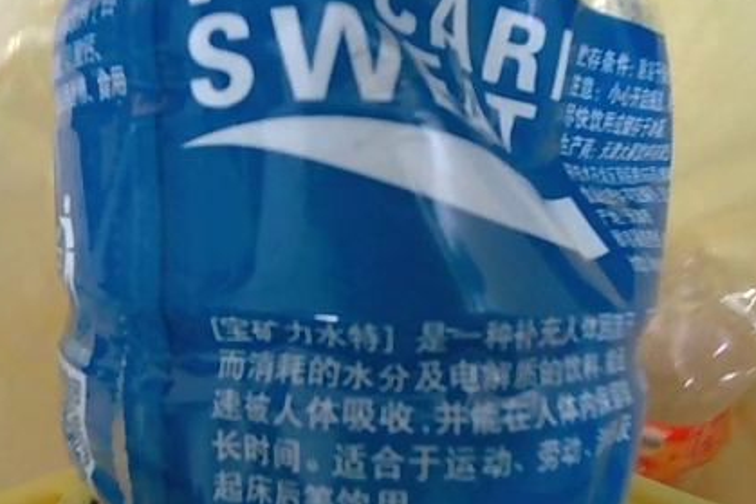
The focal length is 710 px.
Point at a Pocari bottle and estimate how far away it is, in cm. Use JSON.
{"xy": [361, 76], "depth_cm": 6.5}
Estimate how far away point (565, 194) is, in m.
0.071
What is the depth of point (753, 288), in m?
0.253
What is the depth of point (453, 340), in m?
0.065
